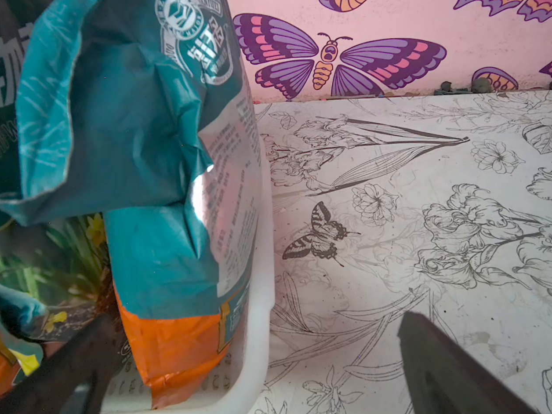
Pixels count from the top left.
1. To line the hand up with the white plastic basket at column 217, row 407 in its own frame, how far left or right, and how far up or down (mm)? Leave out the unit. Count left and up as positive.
[+22, -91]
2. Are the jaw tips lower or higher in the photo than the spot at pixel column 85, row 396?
higher
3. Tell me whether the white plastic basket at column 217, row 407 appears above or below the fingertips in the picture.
below
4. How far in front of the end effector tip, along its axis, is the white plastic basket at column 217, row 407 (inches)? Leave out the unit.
1.0
